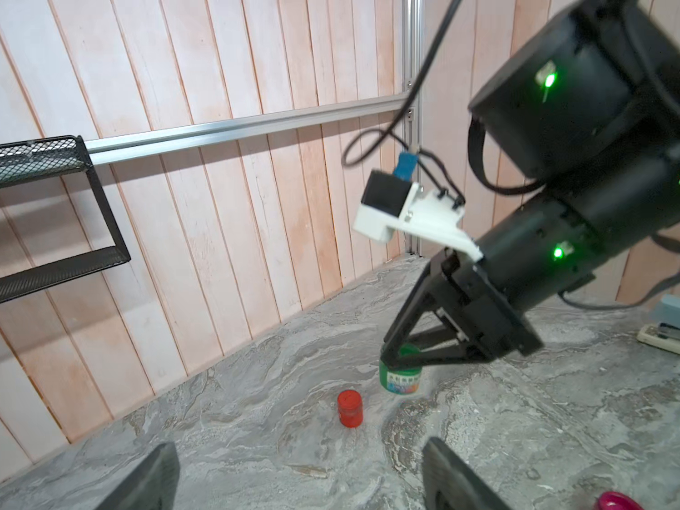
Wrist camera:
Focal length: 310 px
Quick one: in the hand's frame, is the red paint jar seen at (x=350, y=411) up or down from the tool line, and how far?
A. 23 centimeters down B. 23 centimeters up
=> A. 23 centimeters down
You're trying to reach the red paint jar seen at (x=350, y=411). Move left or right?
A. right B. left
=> A. right
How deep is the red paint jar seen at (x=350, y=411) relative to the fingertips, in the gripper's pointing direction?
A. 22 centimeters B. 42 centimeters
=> A. 22 centimeters
